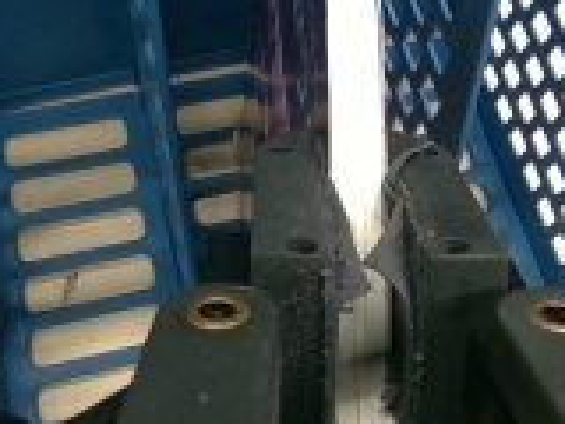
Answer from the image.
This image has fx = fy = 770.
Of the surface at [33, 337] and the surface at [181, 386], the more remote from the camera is the surface at [33, 337].
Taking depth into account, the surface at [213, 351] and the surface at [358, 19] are 5.0 cm apart.
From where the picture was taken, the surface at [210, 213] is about 36.5 cm away.
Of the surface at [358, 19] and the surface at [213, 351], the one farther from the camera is the surface at [358, 19].
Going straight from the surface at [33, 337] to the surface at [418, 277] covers 29.2 cm.
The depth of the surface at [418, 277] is 8.3 cm.
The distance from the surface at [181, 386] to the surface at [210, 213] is 30.2 cm.
